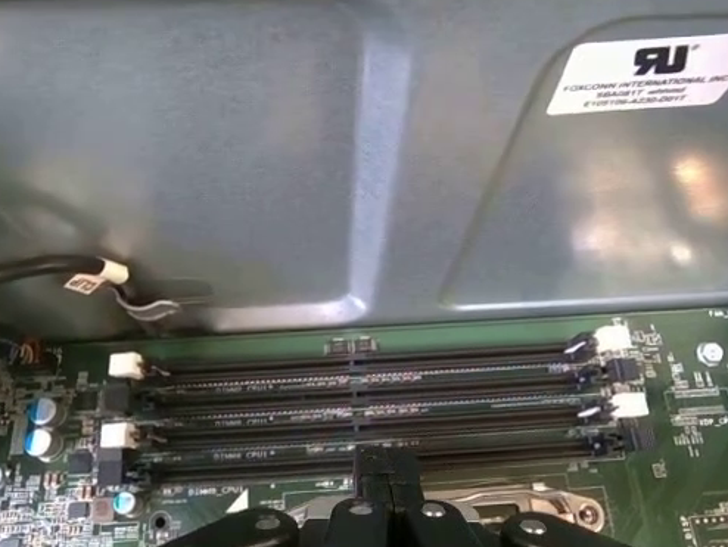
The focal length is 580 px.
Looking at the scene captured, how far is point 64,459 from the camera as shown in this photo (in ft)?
0.557

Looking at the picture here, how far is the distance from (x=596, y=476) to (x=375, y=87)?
0.140 m

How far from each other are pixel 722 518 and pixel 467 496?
0.077 meters

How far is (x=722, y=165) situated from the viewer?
0.407 ft

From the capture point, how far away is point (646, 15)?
84mm

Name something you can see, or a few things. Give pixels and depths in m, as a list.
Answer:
- grey case wall (235, 123): 0.104 m

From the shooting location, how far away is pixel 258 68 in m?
0.091

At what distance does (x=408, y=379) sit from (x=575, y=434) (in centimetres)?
5.3

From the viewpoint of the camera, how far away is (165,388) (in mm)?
178

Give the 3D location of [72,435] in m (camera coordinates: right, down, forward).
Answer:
(-0.089, 0.050, 0.173)

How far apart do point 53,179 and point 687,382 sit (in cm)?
19.1

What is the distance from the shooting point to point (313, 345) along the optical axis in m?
0.188

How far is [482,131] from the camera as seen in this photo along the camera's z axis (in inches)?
4.17

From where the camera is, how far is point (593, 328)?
0.194m

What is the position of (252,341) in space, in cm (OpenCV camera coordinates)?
(-3.6, 2.2, 18.7)

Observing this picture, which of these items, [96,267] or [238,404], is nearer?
[96,267]

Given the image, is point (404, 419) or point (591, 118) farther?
point (404, 419)

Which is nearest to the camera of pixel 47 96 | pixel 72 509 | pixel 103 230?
pixel 47 96
